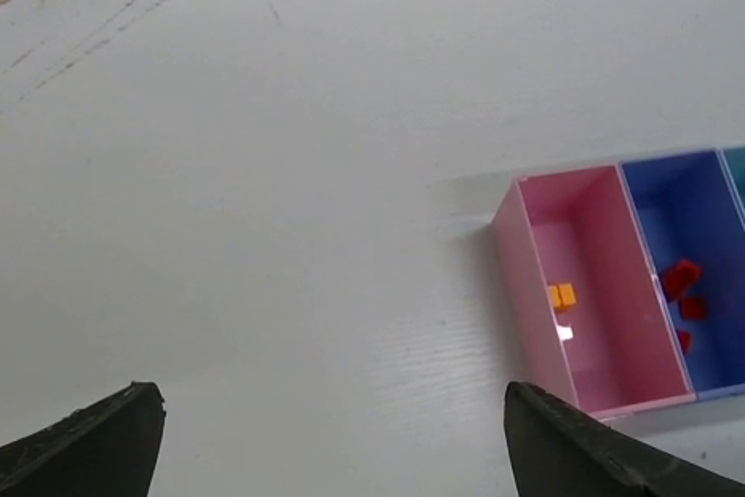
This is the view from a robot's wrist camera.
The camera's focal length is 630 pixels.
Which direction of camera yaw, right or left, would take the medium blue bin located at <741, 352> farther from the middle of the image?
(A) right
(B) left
(B)
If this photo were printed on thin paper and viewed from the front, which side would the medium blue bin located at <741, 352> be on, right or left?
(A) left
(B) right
(B)
